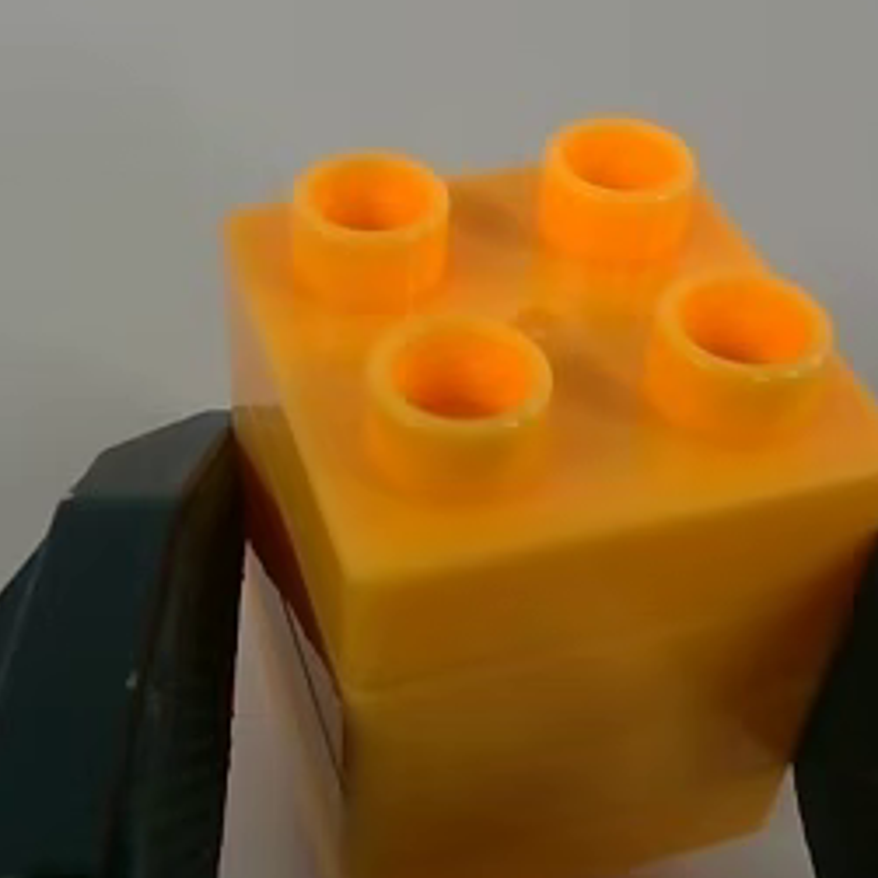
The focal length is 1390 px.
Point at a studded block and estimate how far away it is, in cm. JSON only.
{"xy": [543, 550], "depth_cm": 7.0}
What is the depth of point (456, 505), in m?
0.072
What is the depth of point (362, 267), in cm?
8.4
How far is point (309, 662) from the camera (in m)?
0.083
